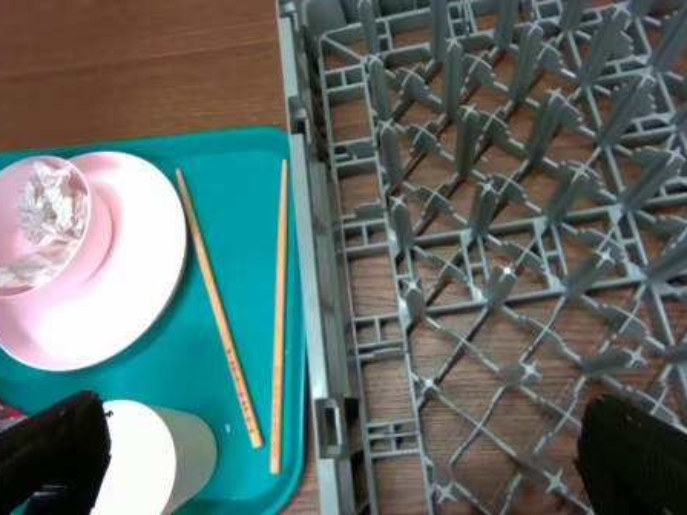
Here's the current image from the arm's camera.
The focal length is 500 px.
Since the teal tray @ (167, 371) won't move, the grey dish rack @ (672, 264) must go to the left in the image to meet it.
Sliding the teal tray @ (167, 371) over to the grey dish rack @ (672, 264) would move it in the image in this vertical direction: up.
